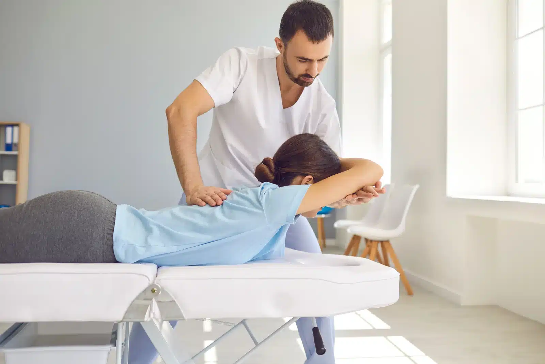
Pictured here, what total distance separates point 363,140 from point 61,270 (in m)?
5.02

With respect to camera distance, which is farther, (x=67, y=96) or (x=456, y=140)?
(x=67, y=96)

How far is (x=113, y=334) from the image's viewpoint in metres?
0.98

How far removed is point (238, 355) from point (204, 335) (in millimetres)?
344

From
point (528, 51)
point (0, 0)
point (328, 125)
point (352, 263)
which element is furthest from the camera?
point (0, 0)

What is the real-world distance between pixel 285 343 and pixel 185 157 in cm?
117

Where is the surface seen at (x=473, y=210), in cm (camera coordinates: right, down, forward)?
(116, 17, 282)

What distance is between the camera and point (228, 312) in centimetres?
93

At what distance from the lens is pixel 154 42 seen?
5605 mm

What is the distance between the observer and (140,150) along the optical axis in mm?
5539

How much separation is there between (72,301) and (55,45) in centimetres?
535

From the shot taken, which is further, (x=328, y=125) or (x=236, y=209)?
(x=328, y=125)

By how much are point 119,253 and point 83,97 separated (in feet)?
16.2

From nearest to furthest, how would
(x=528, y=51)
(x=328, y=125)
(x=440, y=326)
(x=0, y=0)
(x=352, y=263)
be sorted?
(x=352, y=263) → (x=328, y=125) → (x=440, y=326) → (x=528, y=51) → (x=0, y=0)

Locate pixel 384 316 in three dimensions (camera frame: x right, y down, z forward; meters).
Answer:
(0.61, 0.74, 2.69)

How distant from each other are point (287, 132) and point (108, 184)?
425 centimetres

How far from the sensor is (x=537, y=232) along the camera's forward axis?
8.53ft

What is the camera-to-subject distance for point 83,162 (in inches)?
217

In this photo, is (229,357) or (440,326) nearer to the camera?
(229,357)

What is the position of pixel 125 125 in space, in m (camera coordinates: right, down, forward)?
(-1.66, -0.64, 5.54)

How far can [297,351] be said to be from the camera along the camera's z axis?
209 centimetres

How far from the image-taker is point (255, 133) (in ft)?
5.43

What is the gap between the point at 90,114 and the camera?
551cm
